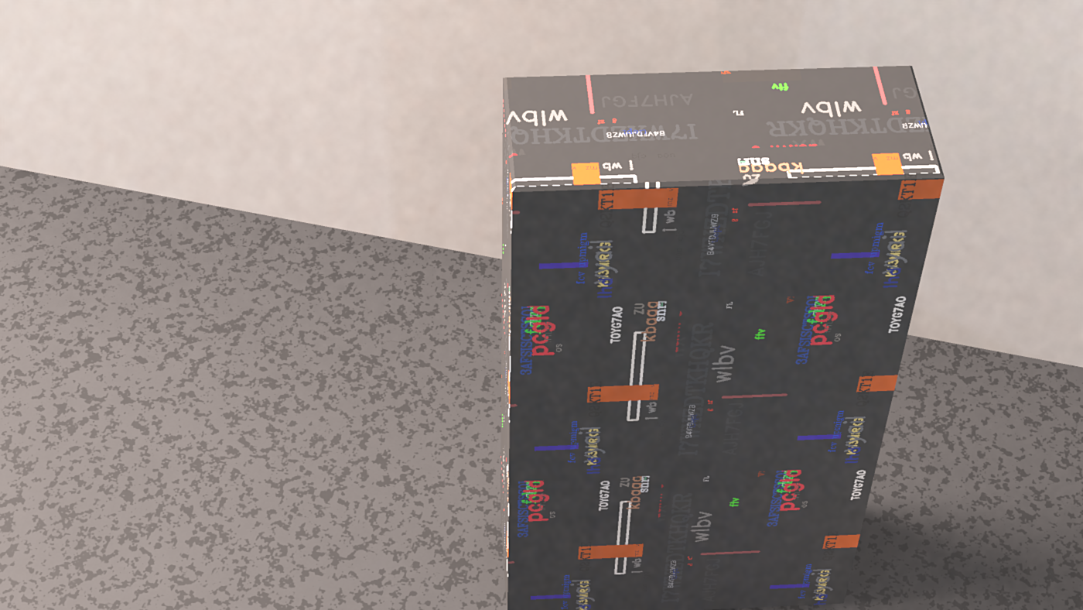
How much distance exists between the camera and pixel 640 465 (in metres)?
0.494

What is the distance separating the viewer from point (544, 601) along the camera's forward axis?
537 mm

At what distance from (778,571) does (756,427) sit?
6.5 centimetres

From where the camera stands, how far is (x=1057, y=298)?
59.0cm

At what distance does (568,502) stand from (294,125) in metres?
0.174

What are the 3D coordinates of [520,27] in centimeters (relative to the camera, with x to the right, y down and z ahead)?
(-0.6, -7.9, 56.2)

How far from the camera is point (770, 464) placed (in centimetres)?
49.8

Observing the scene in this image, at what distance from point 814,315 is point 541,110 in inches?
3.18

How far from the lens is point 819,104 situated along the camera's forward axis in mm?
440

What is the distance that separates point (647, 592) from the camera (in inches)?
21.15

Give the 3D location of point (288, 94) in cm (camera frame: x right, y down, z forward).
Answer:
(-7.7, -6.5, 60.3)

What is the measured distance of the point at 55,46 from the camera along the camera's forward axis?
612mm

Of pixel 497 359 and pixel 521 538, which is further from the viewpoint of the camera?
pixel 497 359

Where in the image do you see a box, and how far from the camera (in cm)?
(702,328), 45.7 cm

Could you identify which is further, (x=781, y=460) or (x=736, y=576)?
(x=736, y=576)

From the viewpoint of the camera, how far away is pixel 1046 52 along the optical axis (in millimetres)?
525

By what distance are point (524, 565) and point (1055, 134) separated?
18.9 centimetres

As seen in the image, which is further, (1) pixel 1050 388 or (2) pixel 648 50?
(1) pixel 1050 388
